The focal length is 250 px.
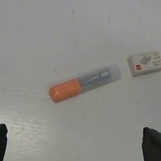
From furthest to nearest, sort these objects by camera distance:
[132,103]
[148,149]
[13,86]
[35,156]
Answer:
[132,103] > [13,86] > [35,156] > [148,149]

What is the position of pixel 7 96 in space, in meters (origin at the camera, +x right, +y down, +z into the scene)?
(-0.108, 0.024, 0.371)

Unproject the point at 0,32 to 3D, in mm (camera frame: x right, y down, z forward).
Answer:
(-125, -73, 400)

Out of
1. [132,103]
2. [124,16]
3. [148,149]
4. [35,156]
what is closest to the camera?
[148,149]

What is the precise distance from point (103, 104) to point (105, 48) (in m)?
0.096

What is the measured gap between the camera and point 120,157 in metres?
0.374

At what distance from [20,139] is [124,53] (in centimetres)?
22.0

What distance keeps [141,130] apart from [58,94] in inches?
5.68

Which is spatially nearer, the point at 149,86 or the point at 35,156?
the point at 35,156

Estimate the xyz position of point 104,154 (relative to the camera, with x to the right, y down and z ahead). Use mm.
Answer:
(36, 112, 370)

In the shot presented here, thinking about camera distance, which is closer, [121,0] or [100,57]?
[100,57]

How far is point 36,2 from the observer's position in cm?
42.8

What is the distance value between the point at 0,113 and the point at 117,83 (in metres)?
0.188

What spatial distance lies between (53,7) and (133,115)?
0.222 m

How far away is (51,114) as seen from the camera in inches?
14.76

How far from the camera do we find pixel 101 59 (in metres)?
0.418

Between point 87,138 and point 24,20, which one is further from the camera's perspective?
point 24,20

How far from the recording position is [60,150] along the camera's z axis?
0.361m

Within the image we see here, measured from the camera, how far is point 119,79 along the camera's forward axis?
41.4 cm

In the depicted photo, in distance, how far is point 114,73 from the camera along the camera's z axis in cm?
40.6

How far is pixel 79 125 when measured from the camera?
14.87 inches

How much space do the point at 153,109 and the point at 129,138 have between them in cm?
6.4

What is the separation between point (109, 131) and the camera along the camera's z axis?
1.258 ft
